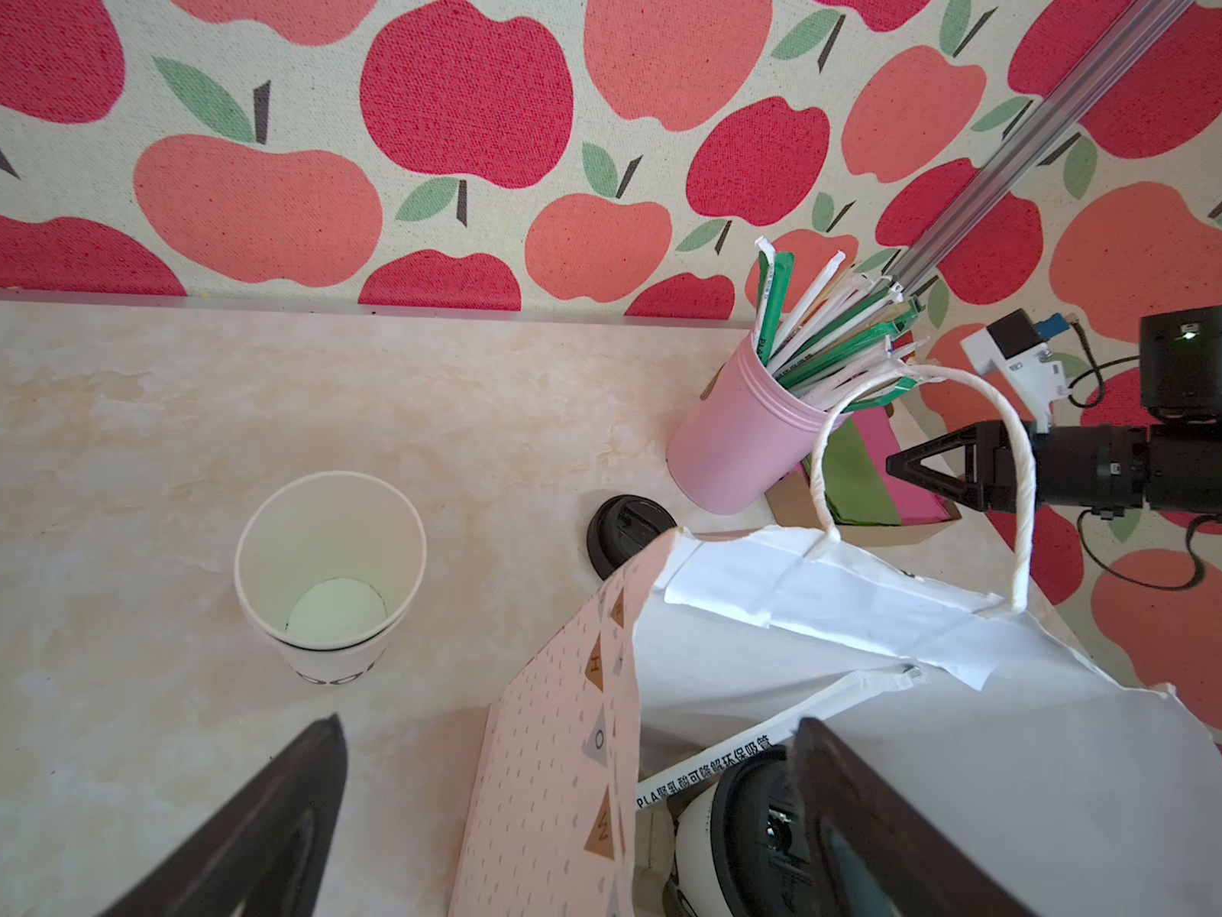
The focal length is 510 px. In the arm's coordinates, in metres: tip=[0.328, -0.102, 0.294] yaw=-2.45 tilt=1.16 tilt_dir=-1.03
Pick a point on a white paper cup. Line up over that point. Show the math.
White paper cup: at (330, 549)
Spot straight below the gripper: (413, 840)
Error right in the picture ~ -0.082 m
Error up in the picture ~ 0.135 m
Picture right, in the arm's axes = (cos(yaw), sin(yaw)) = (cos(-2.45), sin(-2.45)) = (-0.770, -0.638)
Picture up, in the arm's axes = (-sin(yaw), cos(yaw)) = (0.638, -0.770)
Move = error right * picture right + error up * picture up = -0.082 * (-0.770, -0.638) + 0.135 * (0.638, -0.770) = (0.149, -0.052) m
New position = tip + move = (0.328, -0.102) + (0.149, -0.052) = (0.477, -0.154) m
Distance to move = sqrt(0.149**2 + (-0.052)**2) = 0.158 m
Lined up before the move (within 0.02 m)? 0.158 >= 0.02, so no
